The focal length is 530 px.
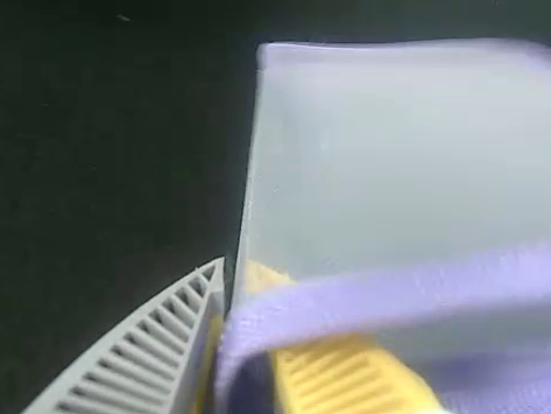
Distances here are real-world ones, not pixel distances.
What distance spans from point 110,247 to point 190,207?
0.126ft

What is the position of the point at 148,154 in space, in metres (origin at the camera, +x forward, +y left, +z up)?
(0.254, 0.061, 0.025)

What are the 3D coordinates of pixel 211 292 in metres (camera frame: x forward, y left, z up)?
(0.116, 0.014, -0.018)

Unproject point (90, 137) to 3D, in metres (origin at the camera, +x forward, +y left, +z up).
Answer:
(0.257, 0.089, 0.034)

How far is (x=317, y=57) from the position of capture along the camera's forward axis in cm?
27.2

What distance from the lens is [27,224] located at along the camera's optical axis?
0.230 metres

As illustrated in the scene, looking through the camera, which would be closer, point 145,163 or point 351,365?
point 351,365

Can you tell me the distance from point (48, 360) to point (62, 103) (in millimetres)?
129

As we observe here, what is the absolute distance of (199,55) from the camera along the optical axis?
0.292 metres

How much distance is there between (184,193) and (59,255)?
0.191ft

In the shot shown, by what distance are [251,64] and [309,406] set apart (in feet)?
0.759

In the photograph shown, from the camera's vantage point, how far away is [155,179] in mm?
247

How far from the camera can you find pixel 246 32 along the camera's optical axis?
0.998 ft

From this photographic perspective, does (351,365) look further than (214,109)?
No

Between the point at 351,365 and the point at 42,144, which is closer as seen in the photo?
the point at 351,365

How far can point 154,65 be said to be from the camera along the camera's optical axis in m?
0.285

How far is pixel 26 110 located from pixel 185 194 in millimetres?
92

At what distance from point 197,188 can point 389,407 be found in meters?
0.175

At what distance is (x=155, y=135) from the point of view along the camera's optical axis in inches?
10.24

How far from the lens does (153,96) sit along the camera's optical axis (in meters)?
0.274

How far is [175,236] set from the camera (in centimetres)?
23.2
